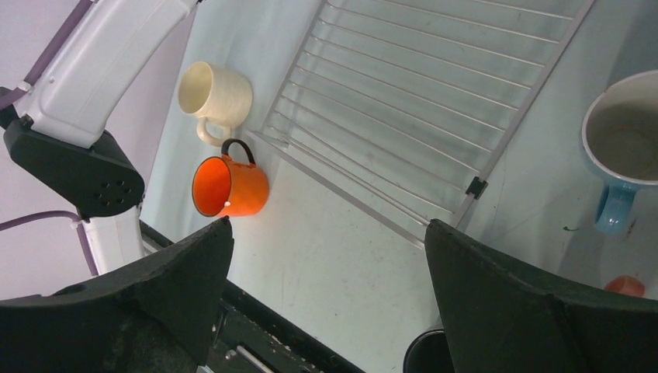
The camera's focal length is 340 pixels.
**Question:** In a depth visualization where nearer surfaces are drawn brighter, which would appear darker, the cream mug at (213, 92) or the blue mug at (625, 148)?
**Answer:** the cream mug

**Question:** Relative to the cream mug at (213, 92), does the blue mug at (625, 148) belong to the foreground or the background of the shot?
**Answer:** the foreground

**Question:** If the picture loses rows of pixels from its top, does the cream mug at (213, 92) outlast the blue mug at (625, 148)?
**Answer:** no

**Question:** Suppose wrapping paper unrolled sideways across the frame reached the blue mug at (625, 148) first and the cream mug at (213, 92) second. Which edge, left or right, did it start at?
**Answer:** right

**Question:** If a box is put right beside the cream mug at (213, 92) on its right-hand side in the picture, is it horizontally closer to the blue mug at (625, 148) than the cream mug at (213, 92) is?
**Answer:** yes

